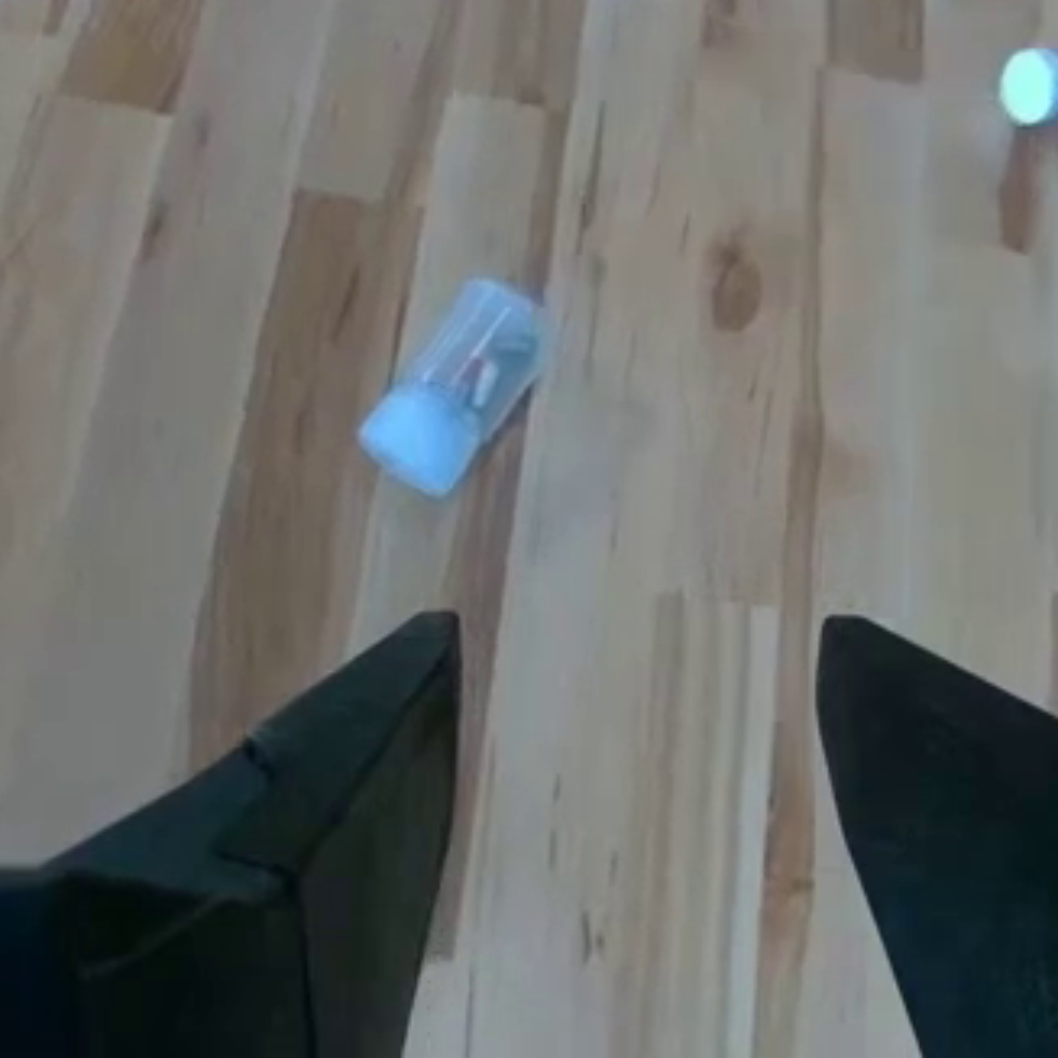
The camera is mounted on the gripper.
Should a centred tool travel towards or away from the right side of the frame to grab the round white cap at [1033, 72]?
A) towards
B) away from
A)
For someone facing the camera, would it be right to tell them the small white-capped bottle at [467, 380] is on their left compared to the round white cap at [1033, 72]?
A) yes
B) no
B)
